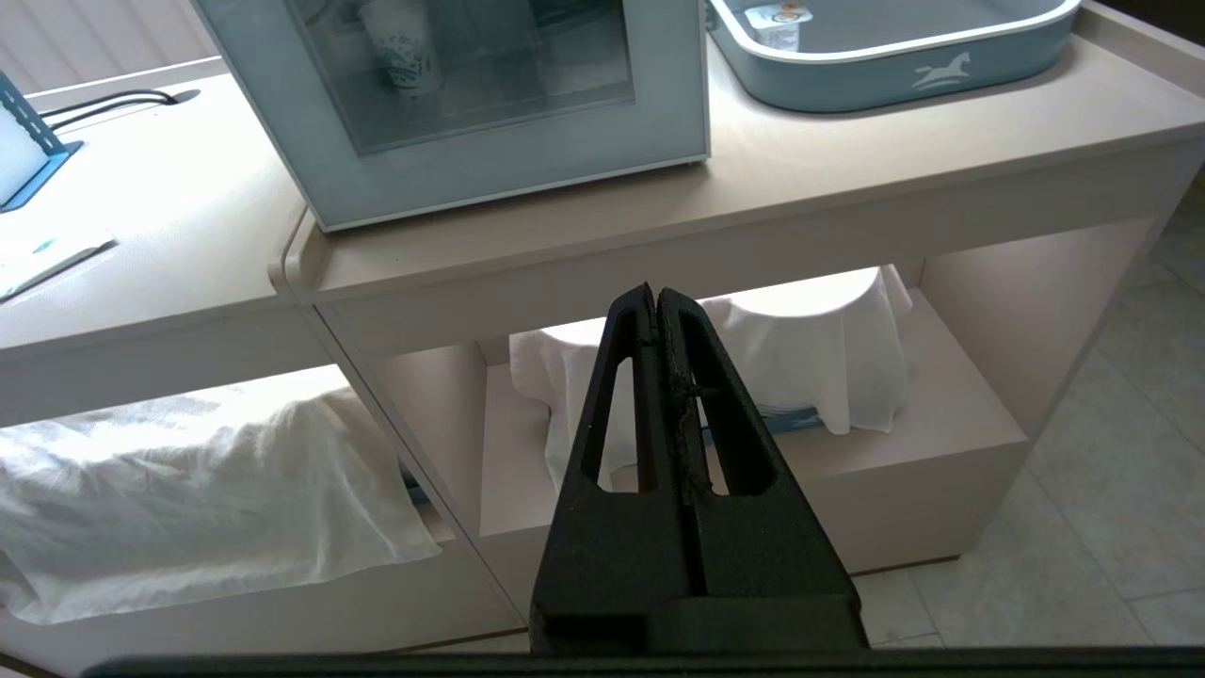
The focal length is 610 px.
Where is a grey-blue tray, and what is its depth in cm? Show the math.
Pixel: (905, 72)
Opposite edges: (723, 56), (1059, 56)
Size in the image = 1059 - 723 = 336 px
Real size ≈ 33.6 cm
Distance = focal length * real size / size in the image = 610 * 33.6 / 336 = 61.0 cm
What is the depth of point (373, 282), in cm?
54.2
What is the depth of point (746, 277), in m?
0.589
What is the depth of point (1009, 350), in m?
0.870
